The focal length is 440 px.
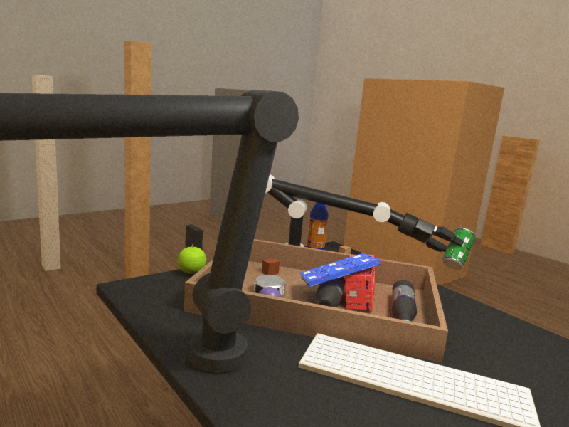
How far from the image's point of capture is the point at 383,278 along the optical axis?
4.399 feet

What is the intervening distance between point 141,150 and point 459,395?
2.132 meters

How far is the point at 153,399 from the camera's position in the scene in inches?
66.90

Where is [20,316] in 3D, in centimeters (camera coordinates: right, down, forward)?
(-130.9, 51.0, 220.4)

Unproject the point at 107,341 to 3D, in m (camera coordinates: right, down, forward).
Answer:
(-0.817, 0.594, 2.051)

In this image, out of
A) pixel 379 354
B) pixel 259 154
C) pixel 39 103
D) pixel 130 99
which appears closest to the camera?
pixel 39 103

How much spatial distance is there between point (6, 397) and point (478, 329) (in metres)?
1.650

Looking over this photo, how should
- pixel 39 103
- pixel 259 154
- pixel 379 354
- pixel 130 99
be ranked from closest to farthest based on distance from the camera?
pixel 39 103 < pixel 130 99 < pixel 259 154 < pixel 379 354

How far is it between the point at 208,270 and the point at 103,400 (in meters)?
0.894

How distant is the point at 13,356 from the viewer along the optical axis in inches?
74.26

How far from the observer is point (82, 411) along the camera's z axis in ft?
5.264

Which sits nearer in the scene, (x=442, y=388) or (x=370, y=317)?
(x=442, y=388)

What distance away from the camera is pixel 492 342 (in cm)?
105.6

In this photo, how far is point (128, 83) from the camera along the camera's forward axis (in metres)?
2.395

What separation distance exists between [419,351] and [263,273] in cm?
53.3

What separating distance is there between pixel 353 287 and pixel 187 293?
0.415 meters

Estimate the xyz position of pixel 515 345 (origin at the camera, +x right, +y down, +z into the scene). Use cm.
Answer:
(54.8, 31.3, 105.3)

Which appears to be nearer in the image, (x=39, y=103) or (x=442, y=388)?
(x=39, y=103)

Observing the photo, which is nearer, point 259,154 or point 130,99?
point 130,99

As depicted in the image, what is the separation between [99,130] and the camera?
2.208 feet

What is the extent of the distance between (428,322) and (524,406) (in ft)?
1.096

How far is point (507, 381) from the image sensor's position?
0.904m

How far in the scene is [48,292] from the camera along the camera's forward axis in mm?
2478
